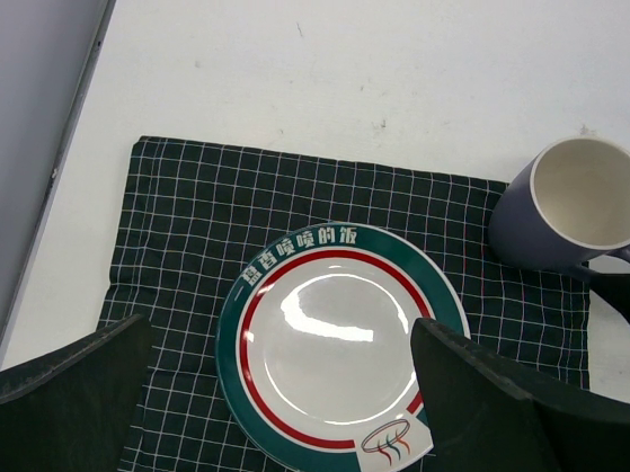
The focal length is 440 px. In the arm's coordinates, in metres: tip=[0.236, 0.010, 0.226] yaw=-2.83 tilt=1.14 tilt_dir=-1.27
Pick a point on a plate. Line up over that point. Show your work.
Plate: pixel (318, 380)
Spot straight below the gripper: (289, 363)
Offset right in the image ≈ 0.022 m
Offset up in the image ≈ -0.012 m
Image right, in the arm's axes = (cos(yaw), sin(yaw)) = (cos(-2.83), sin(-2.83)) = (-0.952, -0.307)
Image up, in the arm's axes = (-sin(yaw), cos(yaw)) = (0.307, -0.952)
Move = offset right × image right + offset up × image up = 0.022 × (-0.952, -0.307) + (-0.012) × (0.307, -0.952) = (-0.025, 0.005) m
Target = tip + move = (0.236, 0.010) + (-0.025, 0.005) = (0.211, 0.015) m
Length of the move = √((-0.025)² + 0.005²) = 0.025 m
Lined up before moving (within 0.02 m)? 0.025 ≥ 0.02, so no
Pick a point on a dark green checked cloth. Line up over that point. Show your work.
Dark green checked cloth: pixel (205, 205)
Spot straight below the gripper: (289, 363)
Offset right in the image ≈ -0.073 m
Offset up in the image ≈ 0.134 m
Image right, in the arm's axes = (cos(yaw), sin(yaw)) = (cos(-2.83), sin(-2.83)) = (-0.952, -0.307)
Image up, in the arm's axes = (-sin(yaw), cos(yaw)) = (0.307, -0.952)
Move = offset right × image right + offset up × image up = -0.073 × (-0.952, -0.307) + 0.134 × (0.307, -0.952) = (0.111, -0.105) m
Target = tip + move = (0.236, 0.010) + (0.111, -0.105) = (0.347, -0.095) m
Length of the move = √(0.111² + (-0.105)²) = 0.153 m
Lined up before moving (within 0.02 m)? 0.153 ≥ 0.02, so no
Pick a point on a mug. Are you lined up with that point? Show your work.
Mug: pixel (578, 205)
Spot straight below the gripper: (289, 363)
Offset right in the image ≈ 0.215 m
Offset up in the image ≈ 0.112 m
Image right, in the arm's axes = (cos(yaw), sin(yaw)) = (cos(-2.83), sin(-2.83)) = (-0.952, -0.307)
Image up, in the arm's axes = (-sin(yaw), cos(yaw)) = (0.307, -0.952)
Move = offset right × image right + offset up × image up = 0.215 × (-0.952, -0.307) + 0.112 × (0.307, -0.952) = (-0.170, -0.173) m
Target = tip + move = (0.236, 0.010) + (-0.170, -0.173) = (0.066, -0.163) m
Length of the move = √((-0.170)² + (-0.173)²) = 0.243 m
Lined up (within 0.02 m)? 0.243 ≥ 0.02, so no
